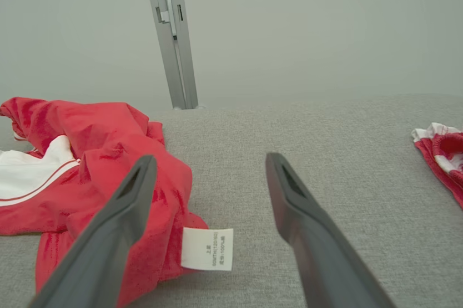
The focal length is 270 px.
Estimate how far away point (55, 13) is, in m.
0.681
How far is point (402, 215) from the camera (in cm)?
22.1
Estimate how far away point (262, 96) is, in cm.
74.0
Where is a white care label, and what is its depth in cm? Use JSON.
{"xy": [207, 247], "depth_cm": 17.0}
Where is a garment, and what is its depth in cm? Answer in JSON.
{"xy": [39, 191], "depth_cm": 27.7}
